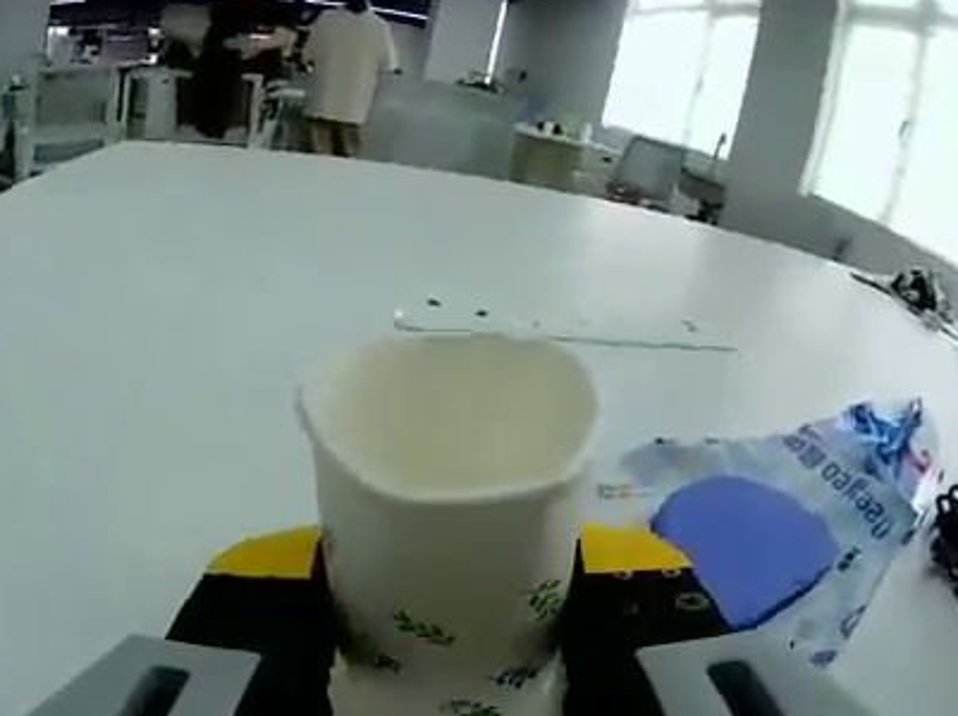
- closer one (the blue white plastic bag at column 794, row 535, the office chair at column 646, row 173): the blue white plastic bag
